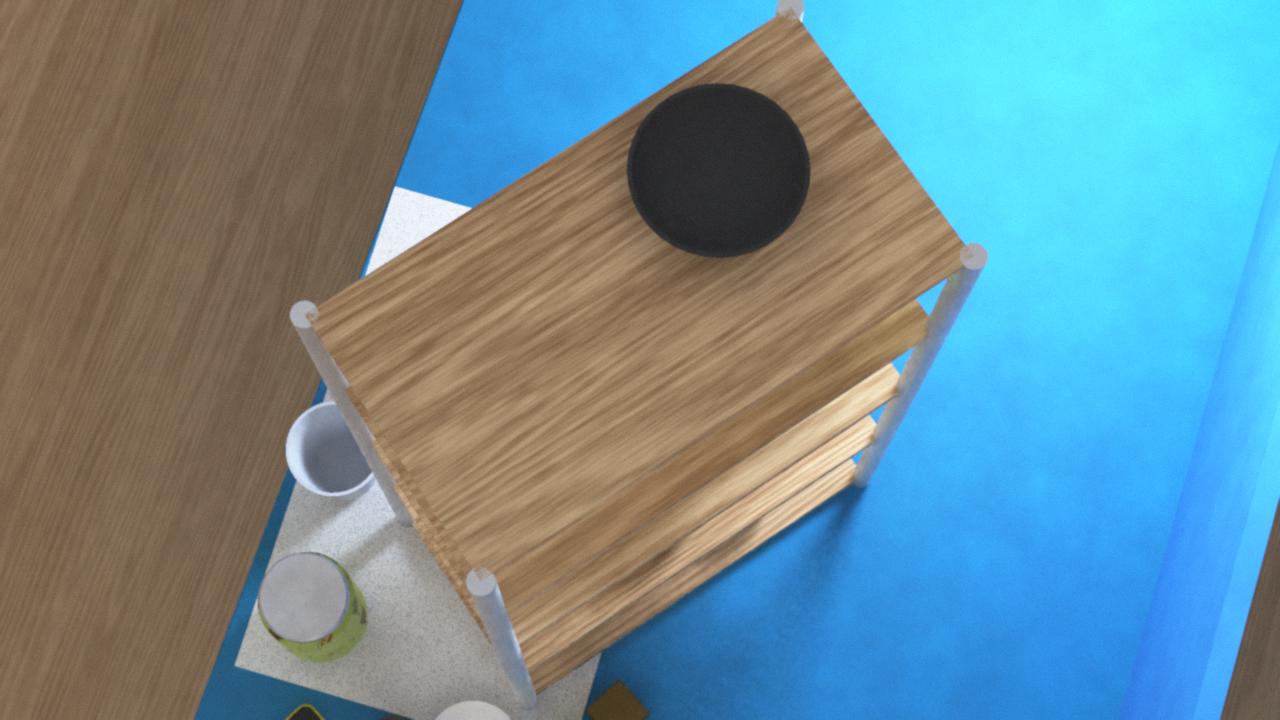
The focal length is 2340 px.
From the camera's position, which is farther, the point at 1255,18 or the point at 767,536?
the point at 1255,18

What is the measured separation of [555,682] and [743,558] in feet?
0.689

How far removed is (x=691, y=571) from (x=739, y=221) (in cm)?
73.3

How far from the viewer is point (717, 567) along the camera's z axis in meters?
2.175

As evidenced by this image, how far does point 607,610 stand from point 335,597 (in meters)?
0.247

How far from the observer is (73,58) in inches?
119.98

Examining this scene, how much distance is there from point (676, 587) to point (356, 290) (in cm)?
75.7

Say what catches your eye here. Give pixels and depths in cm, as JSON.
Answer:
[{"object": "jar", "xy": [312, 607], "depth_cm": 204.5}, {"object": "cup", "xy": [327, 454], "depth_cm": 221.0}]

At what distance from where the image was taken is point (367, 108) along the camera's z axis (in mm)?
3034

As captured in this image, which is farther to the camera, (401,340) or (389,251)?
(389,251)

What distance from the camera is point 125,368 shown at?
294.8 cm

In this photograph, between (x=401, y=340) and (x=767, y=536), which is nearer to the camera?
(x=401, y=340)

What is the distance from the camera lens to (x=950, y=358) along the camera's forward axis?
7.353 feet

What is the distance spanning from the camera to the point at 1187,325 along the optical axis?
225.1 cm

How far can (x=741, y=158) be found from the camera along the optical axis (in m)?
1.509

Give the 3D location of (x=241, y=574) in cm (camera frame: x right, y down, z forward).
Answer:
(-49.1, 26.4, 288.6)

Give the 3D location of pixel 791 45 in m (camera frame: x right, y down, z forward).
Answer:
(0.099, -0.206, 1.533)

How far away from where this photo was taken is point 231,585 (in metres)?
2.882
